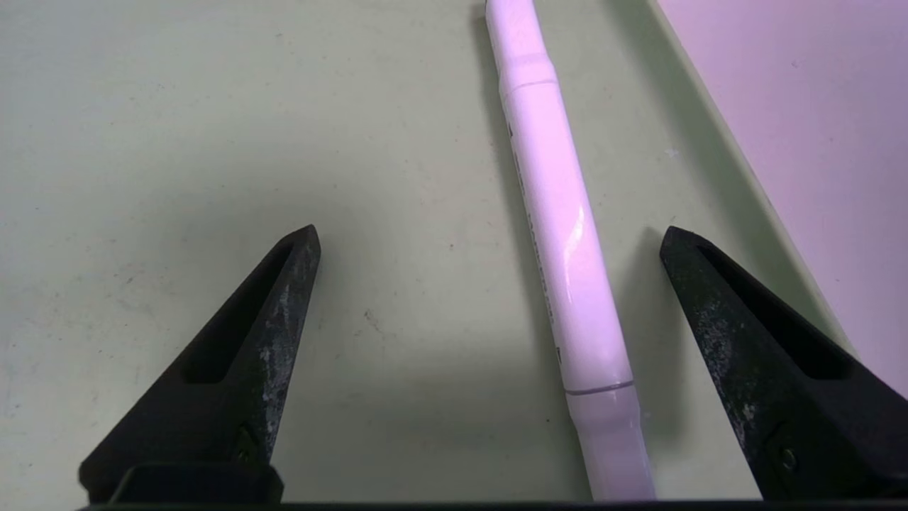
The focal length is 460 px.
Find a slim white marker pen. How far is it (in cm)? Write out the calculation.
Location: (560, 241)
Endpoints: (537, 257), (599, 242)
Apparent size = sqrt((599 - 537)^2 + (257 - 242)^2) = 64 px
Actual size: about 1.5 cm
Distance from the camera = focal length * actual size / apparent size = 460 * 1.5 / 64 = 10.8 cm
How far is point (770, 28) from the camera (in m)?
0.13
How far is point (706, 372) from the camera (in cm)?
11.4
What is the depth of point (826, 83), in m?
0.13
